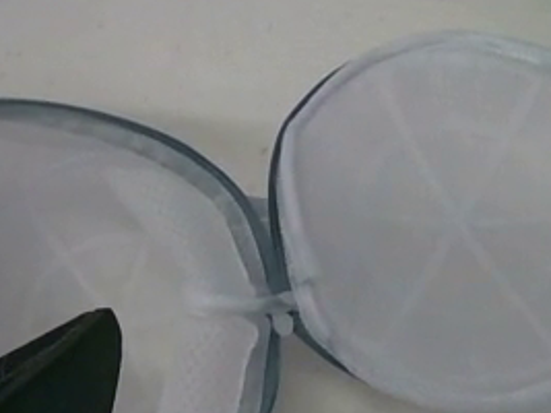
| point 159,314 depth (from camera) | 30 cm |
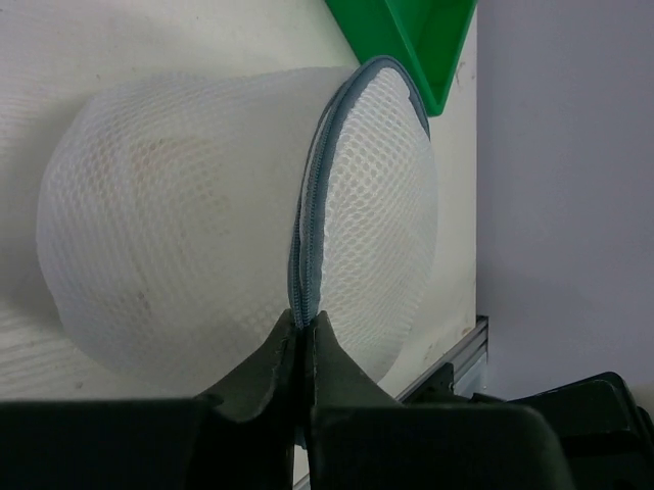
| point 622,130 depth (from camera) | 61 cm |
